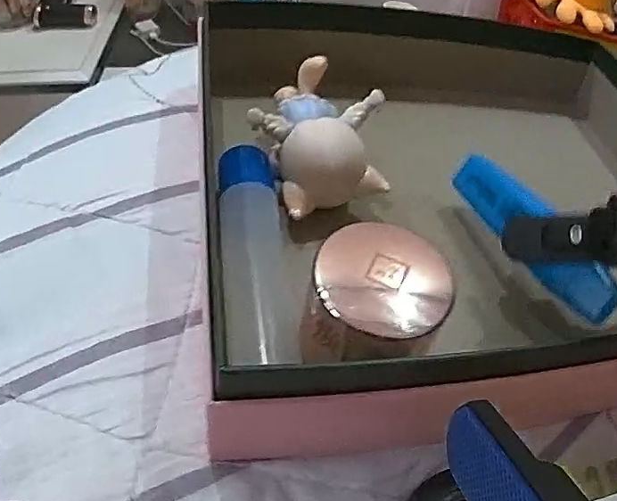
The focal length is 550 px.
> From this vantage point, how far off is the doll figurine at pixel (x=324, y=147)? Answer in metres.
0.235 m.
> delta depth the bed at pixel (x=69, y=303) vs the pink box at pixel (x=408, y=419)? Answer in metres.
0.036 m.
> need distance the pink box at pixel (x=408, y=419) to the nightstand at pixel (x=43, y=53)
Answer in metres.
0.936 m.
> Depth comparison between the round pink jar at pixel (x=382, y=290) and the blue cap at pixel (x=246, y=168): which is farther?
The blue cap.
> Need to know the nearer one: the nightstand at pixel (x=43, y=53) or the point at (x=261, y=250).
The point at (x=261, y=250).
> For this image, determine the depth of the point at (x=64, y=61). Answer in metres.
0.842 m.
> Along the viewing direction, how far away is the point at (x=52, y=464)? Answer in metres.
0.160 m.
> Which one is farther, camera-wise: the point at (x=326, y=381) or the point at (x=194, y=139)?
The point at (x=194, y=139).
